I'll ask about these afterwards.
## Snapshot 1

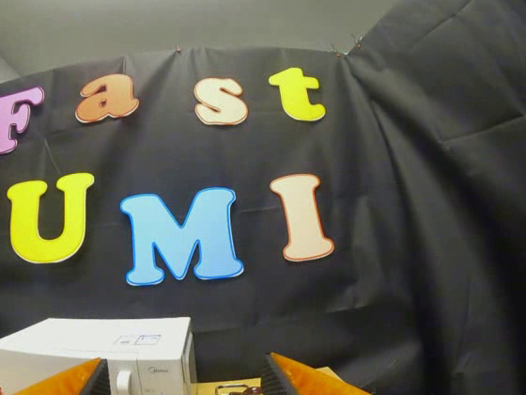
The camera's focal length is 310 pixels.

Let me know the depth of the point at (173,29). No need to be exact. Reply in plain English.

The camera is separated from the point at (173,29) by 210 centimetres.

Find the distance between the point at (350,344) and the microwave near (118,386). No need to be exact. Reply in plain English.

The straight-line distance between the point at (350,344) and the microwave near (118,386) is 71 centimetres.

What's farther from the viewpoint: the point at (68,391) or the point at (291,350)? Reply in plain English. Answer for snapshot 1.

Of the point at (68,391) and the point at (291,350), the more distant from the viewpoint is the point at (291,350).

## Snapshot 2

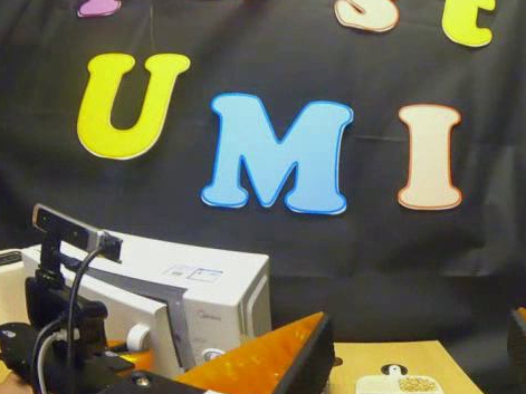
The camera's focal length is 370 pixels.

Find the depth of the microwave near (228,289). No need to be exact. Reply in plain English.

The depth of the microwave near (228,289) is 54 centimetres.

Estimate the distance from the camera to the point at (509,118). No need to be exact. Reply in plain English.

Relative to the camera, the point at (509,118) sits at a depth of 75 centimetres.

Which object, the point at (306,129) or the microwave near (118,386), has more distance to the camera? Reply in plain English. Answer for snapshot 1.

Comparing the microwave near (118,386) and the point at (306,129), the more distant object is the point at (306,129).

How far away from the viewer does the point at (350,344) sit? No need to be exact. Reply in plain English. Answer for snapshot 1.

The picture puts the point at (350,344) at a depth of 82 centimetres.

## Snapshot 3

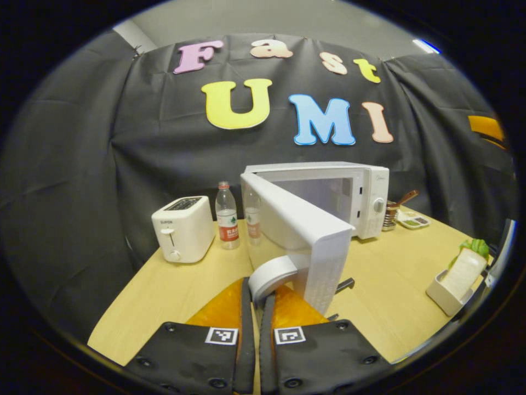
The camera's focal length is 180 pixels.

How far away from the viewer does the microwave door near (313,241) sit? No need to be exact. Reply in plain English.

From the viewpoint of this photo, the microwave door near (313,241) is 10 centimetres away.

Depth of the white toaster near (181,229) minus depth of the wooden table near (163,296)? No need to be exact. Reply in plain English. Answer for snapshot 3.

Along the optical axis, the white toaster near (181,229) is offset behind the wooden table near (163,296) by 12 centimetres.

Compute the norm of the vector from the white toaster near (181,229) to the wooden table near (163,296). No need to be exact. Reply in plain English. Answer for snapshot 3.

The real-world distance between the white toaster near (181,229) and the wooden table near (163,296) is approximately 22 centimetres.

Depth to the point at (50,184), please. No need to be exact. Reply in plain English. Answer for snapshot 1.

From the look of it, the point at (50,184) is 78 centimetres from the camera.

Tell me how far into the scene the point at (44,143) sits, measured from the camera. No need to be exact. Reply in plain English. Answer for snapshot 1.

Measured from the camera, the point at (44,143) is 81 centimetres away.

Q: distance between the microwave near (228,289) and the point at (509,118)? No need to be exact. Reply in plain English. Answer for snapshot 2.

The vector from the microwave near (228,289) to the point at (509,118) has a length of 82 centimetres.

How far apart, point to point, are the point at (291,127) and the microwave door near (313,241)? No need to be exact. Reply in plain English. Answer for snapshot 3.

The distance separating the point at (291,127) and the microwave door near (313,241) is roughly 82 centimetres.

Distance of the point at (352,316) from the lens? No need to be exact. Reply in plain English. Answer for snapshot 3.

The z-distance from the camera to the point at (352,316) is 24 centimetres.

